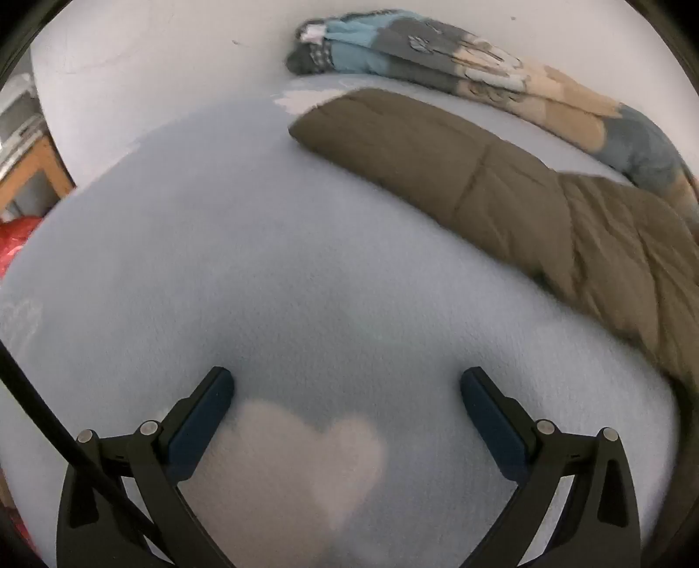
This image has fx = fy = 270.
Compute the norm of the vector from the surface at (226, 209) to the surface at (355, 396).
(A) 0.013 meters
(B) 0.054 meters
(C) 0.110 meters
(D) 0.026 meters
C

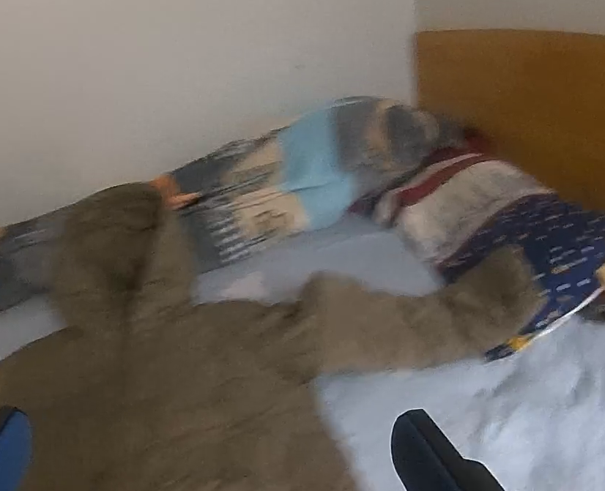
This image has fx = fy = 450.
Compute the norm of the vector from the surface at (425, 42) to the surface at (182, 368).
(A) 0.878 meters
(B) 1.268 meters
B

